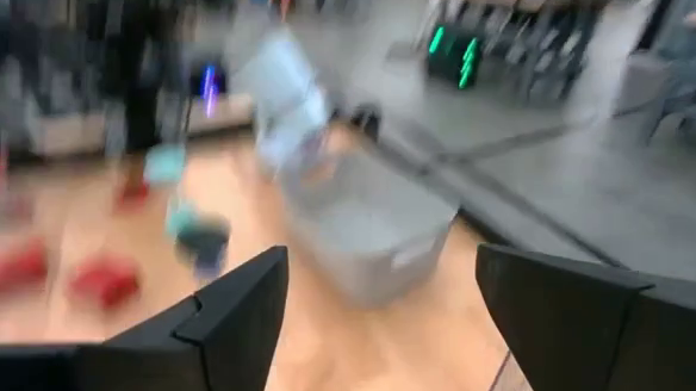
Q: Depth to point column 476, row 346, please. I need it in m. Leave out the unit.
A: 0.365
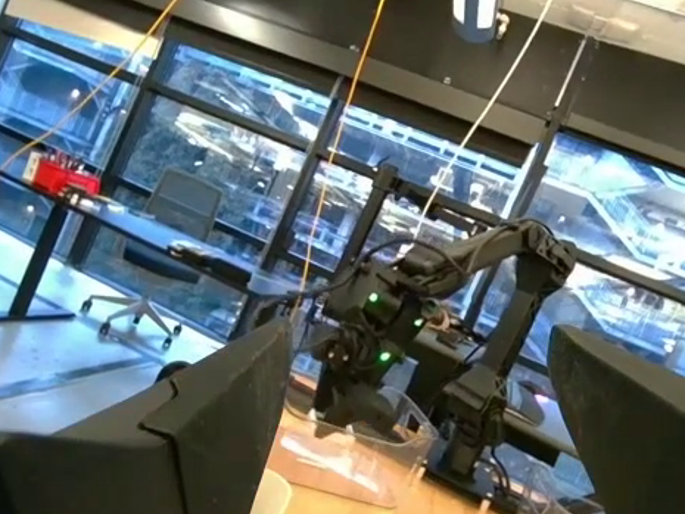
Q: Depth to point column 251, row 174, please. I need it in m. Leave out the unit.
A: 3.793
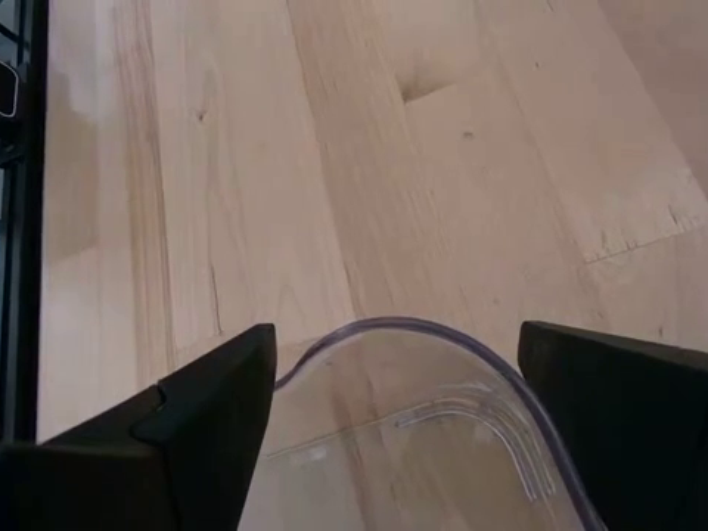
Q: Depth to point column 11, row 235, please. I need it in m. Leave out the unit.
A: 0.300
